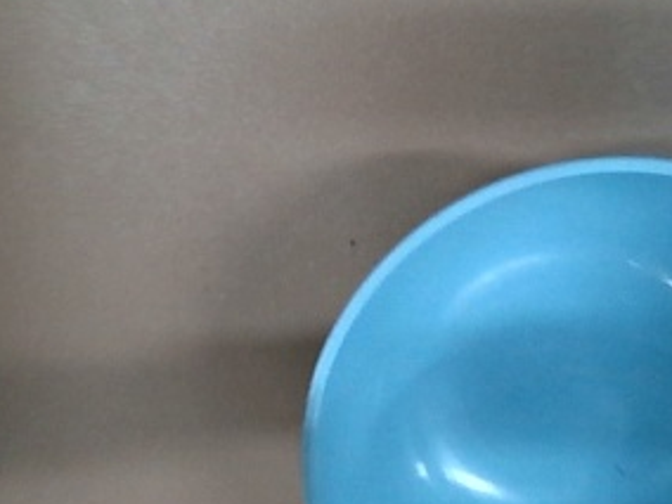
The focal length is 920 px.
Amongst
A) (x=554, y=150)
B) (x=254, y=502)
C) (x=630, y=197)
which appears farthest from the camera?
(x=254, y=502)

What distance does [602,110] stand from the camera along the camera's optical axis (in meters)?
0.234

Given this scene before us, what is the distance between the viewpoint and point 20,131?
0.238 m

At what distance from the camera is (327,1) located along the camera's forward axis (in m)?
0.230

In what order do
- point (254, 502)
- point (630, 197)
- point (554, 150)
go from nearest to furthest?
point (630, 197) < point (554, 150) < point (254, 502)

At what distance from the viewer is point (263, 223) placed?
0.242m

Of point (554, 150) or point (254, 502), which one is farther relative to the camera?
point (254, 502)

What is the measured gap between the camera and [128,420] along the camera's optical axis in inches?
10.02

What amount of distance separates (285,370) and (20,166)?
0.289ft

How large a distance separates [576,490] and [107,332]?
0.435 feet

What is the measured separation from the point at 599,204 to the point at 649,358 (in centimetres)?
4.6

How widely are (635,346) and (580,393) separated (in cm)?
1.9

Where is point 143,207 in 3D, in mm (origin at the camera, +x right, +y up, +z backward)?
(-50, 12, -242)

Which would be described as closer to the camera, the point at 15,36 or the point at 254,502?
the point at 15,36

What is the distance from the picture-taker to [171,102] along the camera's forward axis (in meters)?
0.236

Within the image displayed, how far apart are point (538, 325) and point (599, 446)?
1.49 inches

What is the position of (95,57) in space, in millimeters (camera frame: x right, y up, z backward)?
(-61, 49, -234)

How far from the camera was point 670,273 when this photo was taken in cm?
22.7

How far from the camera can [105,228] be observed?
24.3 centimetres

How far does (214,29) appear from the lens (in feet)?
0.761

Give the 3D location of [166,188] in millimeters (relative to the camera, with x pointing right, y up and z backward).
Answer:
(-44, 17, -241)

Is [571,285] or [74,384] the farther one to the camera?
[74,384]

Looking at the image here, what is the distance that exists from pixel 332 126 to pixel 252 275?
0.045 metres
